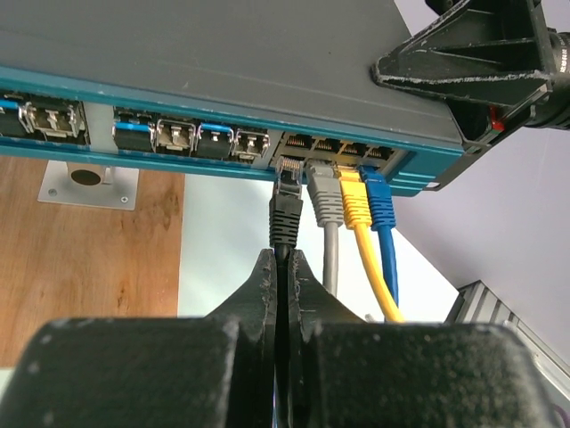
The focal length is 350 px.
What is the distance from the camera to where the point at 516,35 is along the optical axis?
19.0 cm

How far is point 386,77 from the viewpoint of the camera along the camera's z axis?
17.3cm

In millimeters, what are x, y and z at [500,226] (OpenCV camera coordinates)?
(331, 15, 536)

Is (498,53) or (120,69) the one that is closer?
(120,69)

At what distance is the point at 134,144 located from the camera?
0.414 feet

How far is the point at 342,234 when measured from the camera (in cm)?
53.8

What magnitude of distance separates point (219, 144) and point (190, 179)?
358 millimetres

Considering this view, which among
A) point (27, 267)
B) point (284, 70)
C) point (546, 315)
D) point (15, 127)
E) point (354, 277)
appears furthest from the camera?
point (546, 315)

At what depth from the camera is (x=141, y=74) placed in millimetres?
124

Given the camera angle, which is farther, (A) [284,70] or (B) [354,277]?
(B) [354,277]

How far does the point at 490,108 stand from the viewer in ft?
0.661

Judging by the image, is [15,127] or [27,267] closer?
[15,127]

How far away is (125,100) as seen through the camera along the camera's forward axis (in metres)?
0.118

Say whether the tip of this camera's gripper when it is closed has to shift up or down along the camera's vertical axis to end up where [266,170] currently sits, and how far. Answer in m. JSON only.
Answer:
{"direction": "up", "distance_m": 0.041}

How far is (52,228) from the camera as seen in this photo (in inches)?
14.51

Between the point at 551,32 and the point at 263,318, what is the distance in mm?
253

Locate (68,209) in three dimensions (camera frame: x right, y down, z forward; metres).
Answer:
(-0.245, -0.008, 0.384)

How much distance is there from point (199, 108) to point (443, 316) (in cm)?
53.3

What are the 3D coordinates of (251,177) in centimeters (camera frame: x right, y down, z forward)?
(-1.8, -1.9, 17.2)

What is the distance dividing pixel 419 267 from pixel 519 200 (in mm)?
176

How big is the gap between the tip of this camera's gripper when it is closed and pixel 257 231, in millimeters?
333

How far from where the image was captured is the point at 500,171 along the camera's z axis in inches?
19.47

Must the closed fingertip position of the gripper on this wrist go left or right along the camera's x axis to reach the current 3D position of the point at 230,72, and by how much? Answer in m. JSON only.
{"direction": "left", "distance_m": 0.022}

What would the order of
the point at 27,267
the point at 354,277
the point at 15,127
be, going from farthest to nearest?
the point at 354,277
the point at 27,267
the point at 15,127

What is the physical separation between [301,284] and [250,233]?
0.376 m

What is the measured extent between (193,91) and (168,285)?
0.305m

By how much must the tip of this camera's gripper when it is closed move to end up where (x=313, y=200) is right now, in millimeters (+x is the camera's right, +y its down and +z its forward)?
(13, -25, 13)
